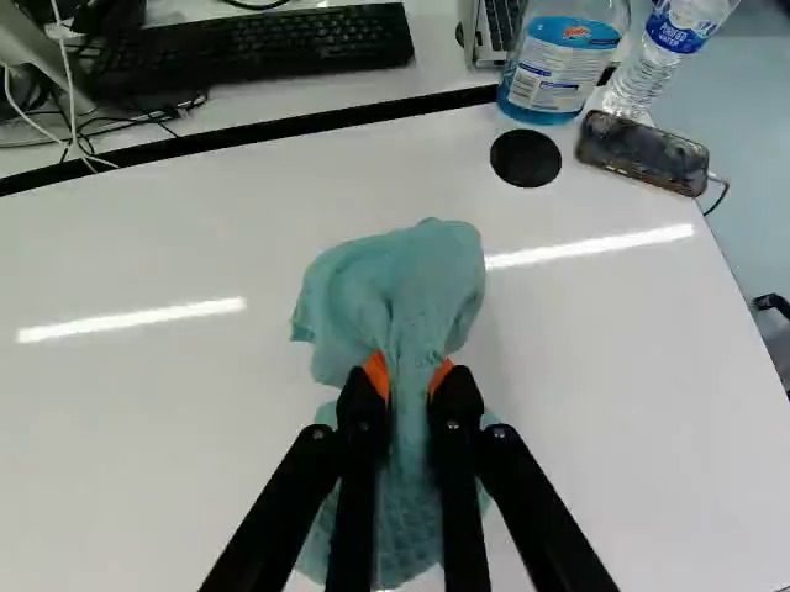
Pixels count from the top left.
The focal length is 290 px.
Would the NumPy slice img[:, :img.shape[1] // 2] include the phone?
no

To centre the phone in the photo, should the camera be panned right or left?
right

